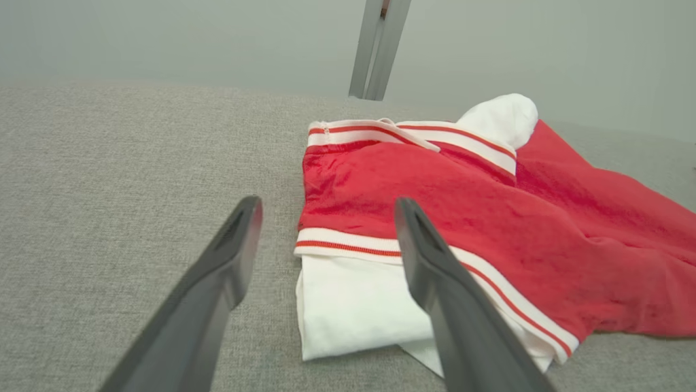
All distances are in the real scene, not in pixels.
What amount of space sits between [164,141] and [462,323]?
257 mm

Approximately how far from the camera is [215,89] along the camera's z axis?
0.35 m

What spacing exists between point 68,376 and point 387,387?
13.8 cm

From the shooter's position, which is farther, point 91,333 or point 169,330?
point 91,333

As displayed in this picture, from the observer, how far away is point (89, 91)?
0.30m

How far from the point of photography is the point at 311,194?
0.20m

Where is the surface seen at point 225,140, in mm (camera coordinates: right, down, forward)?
(-101, -46, 266)

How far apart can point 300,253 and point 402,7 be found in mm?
584

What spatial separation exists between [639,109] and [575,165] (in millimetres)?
784

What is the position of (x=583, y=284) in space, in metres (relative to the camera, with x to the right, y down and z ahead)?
(0.125, 0.047, 0.184)

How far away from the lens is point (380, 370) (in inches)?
6.18

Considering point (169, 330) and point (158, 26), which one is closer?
point (169, 330)

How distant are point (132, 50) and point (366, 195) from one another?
631mm

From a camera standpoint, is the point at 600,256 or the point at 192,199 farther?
the point at 192,199

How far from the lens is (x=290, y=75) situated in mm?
660

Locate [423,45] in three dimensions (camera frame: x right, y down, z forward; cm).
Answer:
(14.9, -29.7, 65.6)

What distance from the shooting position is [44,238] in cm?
16.6

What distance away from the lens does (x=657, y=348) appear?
19.9 centimetres

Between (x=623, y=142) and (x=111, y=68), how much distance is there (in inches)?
33.51

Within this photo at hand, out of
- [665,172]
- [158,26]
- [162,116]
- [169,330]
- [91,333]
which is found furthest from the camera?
[158,26]

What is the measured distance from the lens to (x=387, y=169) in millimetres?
202

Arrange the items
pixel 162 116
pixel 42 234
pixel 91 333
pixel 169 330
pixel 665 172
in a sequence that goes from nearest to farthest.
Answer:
pixel 169 330, pixel 91 333, pixel 42 234, pixel 162 116, pixel 665 172

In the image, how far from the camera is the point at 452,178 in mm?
197
